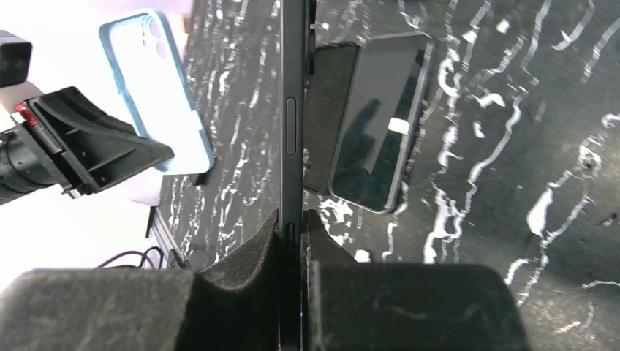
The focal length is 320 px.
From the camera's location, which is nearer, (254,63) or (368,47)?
(368,47)

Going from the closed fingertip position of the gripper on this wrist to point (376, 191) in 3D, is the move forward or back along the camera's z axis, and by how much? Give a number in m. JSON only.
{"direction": "forward", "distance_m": 0.114}

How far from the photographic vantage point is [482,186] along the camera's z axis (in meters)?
0.207

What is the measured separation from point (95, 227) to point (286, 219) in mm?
840

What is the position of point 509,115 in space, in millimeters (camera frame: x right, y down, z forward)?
(125, -40, 198)

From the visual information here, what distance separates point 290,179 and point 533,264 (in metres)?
0.164

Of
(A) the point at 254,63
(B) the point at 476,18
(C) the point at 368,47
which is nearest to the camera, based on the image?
(B) the point at 476,18

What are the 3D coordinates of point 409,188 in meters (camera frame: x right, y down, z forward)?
(0.078, 0.008, 0.250)

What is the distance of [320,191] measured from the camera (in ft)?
1.074

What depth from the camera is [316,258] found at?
8.5cm

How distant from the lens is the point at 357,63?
0.297 meters

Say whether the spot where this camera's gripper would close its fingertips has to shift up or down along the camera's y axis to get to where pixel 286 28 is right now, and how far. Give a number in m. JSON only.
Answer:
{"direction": "up", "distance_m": 0.064}

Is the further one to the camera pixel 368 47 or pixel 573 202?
pixel 368 47

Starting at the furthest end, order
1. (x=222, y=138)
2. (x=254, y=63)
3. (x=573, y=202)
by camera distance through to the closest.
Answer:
(x=222, y=138), (x=254, y=63), (x=573, y=202)

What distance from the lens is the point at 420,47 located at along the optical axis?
24.4 cm

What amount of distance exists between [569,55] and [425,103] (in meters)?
0.088

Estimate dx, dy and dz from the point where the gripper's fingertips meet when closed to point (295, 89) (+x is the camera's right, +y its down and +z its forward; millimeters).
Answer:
(3, -46, -47)

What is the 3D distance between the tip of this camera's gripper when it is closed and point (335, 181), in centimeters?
15.6

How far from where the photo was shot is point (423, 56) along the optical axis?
242 mm

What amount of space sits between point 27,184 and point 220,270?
0.350 meters

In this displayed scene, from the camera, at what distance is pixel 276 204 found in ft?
1.287

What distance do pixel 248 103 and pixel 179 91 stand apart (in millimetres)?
180

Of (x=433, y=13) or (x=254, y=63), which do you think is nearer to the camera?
(x=433, y=13)

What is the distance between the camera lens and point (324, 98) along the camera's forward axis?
329 mm

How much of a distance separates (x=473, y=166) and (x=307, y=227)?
0.149m

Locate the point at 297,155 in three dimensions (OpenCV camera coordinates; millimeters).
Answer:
(-4, -8, 106)

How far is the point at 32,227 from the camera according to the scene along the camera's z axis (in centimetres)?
69.0
